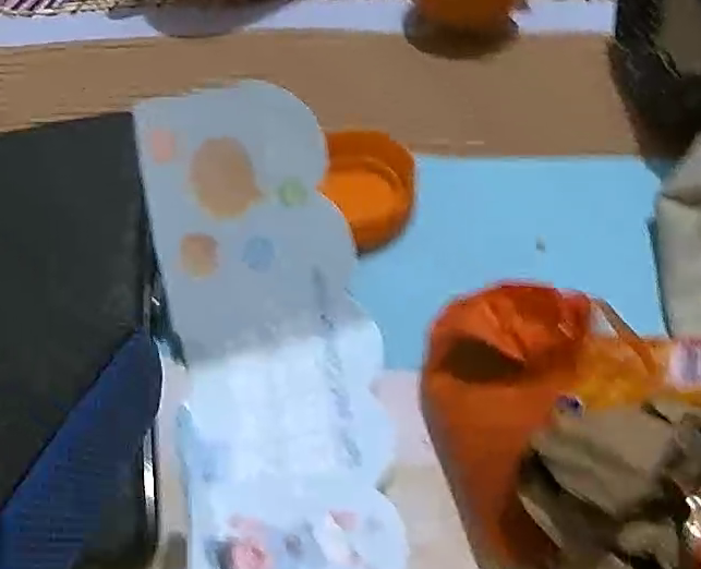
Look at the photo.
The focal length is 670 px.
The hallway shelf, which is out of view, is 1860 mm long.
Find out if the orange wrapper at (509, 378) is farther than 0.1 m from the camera yes
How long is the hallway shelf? 1860 mm
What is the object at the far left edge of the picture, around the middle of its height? A dark, flat-sided object
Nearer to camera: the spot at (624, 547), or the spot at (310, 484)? The spot at (624, 547), by the look of it.
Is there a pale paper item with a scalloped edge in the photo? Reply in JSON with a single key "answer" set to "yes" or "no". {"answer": "yes"}
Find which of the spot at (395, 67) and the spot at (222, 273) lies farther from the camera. That's the spot at (395, 67).
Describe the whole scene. A blurry view shows a cluttered surface with blue, brown and pale areas. Various items lie on it, including dark things on one side, a pale printed paper with a wavy edge, a round shallow orange object, and a group of orange and brownish crumpled things.
